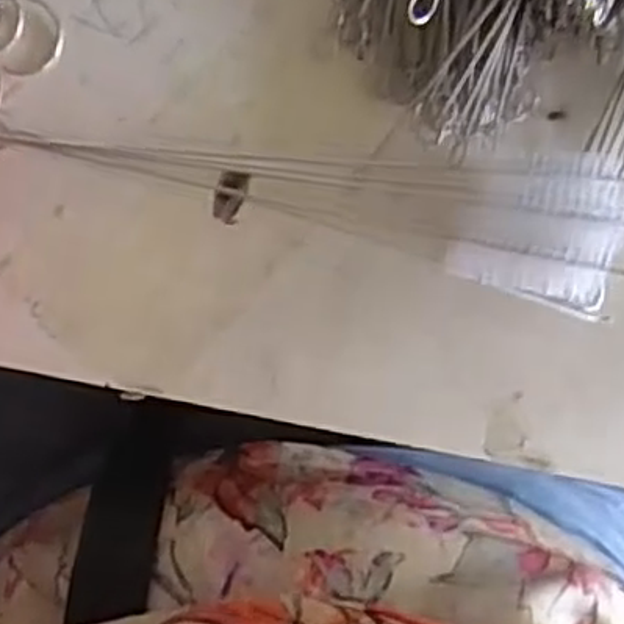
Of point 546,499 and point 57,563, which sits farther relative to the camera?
point 546,499

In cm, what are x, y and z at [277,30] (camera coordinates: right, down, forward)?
(-1.1, -8.9, 32.7)

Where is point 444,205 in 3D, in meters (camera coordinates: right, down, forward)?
(0.042, -0.033, 0.326)

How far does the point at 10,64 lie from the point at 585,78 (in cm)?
18.6

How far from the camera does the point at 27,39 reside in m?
0.32

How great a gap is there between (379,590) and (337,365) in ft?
0.23

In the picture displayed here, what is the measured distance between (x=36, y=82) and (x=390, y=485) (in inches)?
7.01

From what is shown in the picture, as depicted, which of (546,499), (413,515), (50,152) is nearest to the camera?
(50,152)

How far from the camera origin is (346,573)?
328 millimetres

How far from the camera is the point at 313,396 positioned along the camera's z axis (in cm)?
33.0

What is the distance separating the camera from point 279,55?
32.7cm

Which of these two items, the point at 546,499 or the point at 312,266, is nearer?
the point at 312,266

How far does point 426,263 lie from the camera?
0.33 meters

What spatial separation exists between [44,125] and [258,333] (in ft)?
0.30

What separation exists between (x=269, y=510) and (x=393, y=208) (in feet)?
0.34

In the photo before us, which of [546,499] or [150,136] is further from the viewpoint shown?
[546,499]

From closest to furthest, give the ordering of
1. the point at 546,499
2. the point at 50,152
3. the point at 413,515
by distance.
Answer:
1. the point at 50,152
2. the point at 413,515
3. the point at 546,499

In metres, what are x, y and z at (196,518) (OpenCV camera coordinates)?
(-0.037, 0.066, 0.334)

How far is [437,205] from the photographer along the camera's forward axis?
0.33 meters

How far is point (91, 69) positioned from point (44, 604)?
16.3cm

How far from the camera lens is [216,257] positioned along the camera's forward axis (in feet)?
1.07

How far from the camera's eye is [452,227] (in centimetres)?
32.8

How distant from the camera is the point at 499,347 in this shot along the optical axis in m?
0.34
